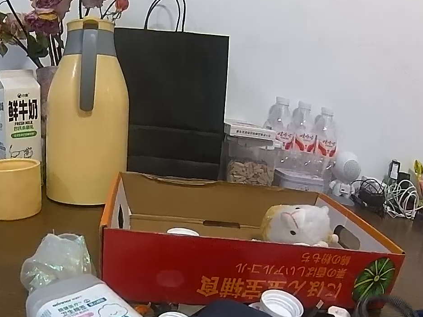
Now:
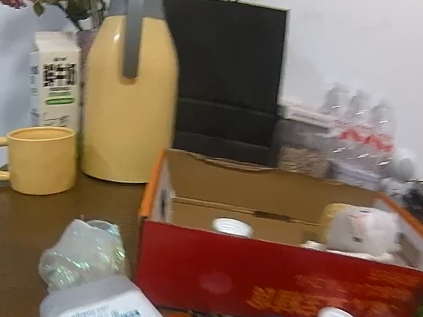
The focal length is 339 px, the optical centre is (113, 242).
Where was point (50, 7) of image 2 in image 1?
[12, 47]
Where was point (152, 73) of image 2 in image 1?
[106, 105]
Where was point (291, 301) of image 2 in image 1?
[235, 287]
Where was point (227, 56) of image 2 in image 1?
[174, 84]
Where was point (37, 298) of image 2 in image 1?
[21, 302]
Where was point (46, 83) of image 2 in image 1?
[11, 118]
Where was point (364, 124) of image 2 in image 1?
[307, 134]
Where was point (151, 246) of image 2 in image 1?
[112, 249]
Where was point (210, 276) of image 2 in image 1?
[162, 270]
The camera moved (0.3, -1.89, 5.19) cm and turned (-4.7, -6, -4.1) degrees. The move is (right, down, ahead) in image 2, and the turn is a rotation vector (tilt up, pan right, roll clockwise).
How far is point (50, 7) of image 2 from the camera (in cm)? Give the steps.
Same point in image 1: (12, 47)
Lens distortion: too large to triangulate
Depth ~ 60.8 cm
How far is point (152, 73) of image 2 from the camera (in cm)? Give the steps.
Same point in image 1: (106, 105)
Lens distortion: too large to triangulate
Depth ~ 42.4 cm
